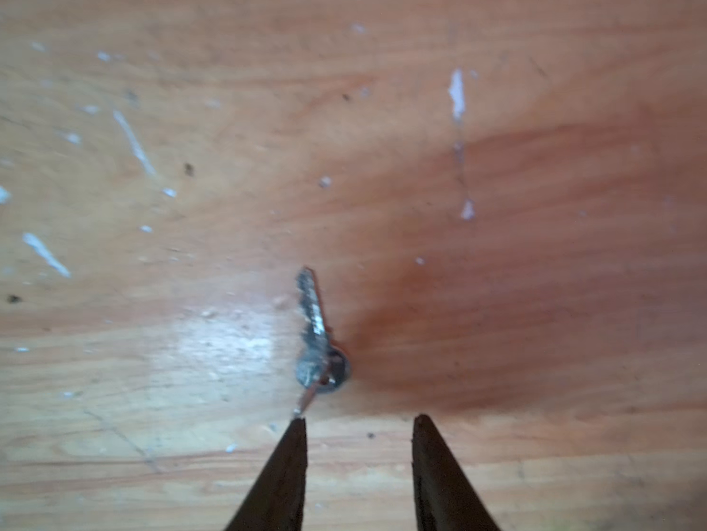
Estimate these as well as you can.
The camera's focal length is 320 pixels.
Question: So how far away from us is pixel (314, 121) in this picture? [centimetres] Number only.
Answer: 10.0

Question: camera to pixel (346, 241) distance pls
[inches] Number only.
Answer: 4.2

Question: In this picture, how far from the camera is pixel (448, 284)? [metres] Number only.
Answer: 0.109

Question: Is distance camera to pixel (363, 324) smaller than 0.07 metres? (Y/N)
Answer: N

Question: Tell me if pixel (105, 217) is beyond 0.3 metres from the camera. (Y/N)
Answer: N

